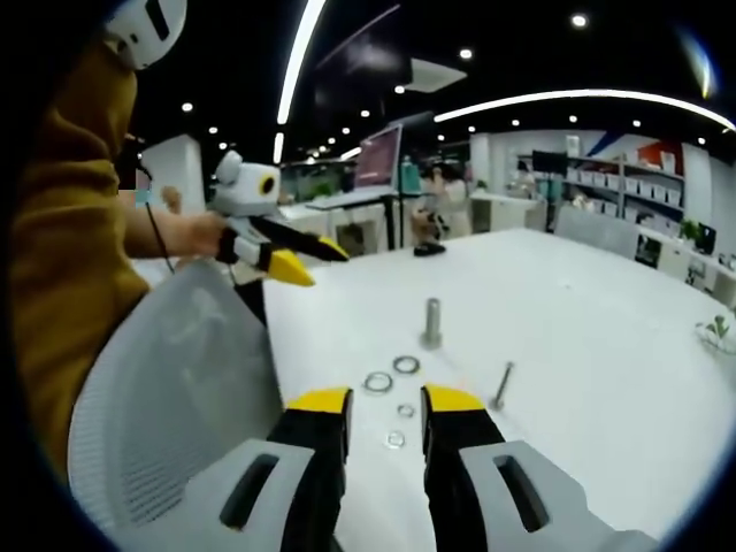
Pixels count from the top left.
Of the surface at column 549, row 365 and the surface at column 294, row 160, the camera is closer to the surface at column 549, row 365.
The surface at column 294, row 160 and the surface at column 457, row 281 sit about 196.8 in from each other.
A string stretched from the surface at column 453, row 261 to the surface at column 273, row 94 would measure 153.3 in.
The camera depth at the surface at column 567, row 197 is 118.6 in.
Between the surface at column 457, row 281 and the surface at column 453, row 261, the one that comes first in depth is the surface at column 457, row 281.
Seen from the camera, the surface at column 273, row 94 lies at a depth of 105.3 in.
